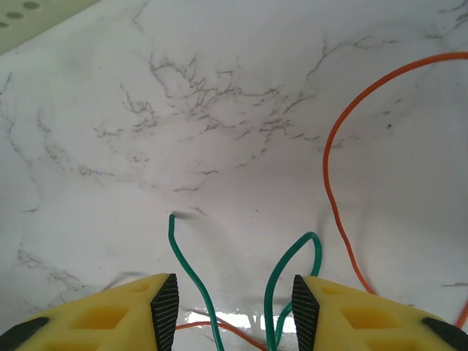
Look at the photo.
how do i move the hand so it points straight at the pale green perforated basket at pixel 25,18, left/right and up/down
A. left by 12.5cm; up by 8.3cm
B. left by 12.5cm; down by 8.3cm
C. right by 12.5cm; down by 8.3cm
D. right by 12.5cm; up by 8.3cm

A.

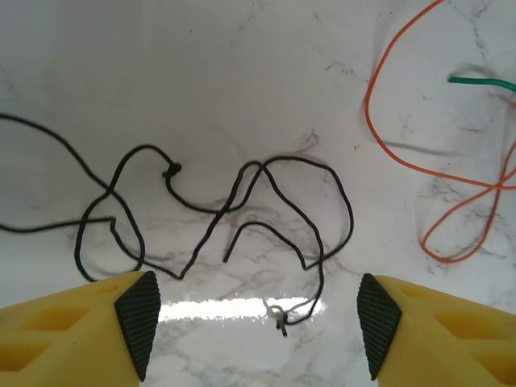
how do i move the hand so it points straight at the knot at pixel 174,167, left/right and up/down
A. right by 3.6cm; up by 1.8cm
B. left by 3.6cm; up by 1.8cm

B.

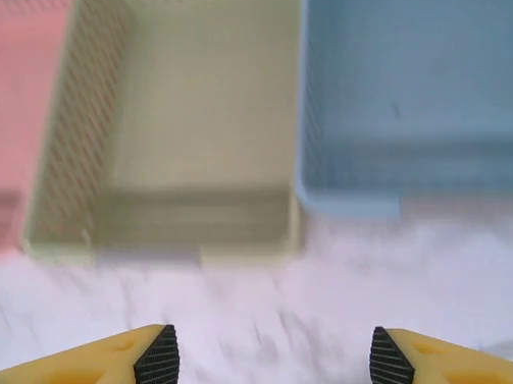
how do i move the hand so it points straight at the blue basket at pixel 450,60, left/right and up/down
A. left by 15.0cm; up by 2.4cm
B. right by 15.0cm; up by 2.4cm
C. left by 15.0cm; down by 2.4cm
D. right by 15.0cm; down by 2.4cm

B.

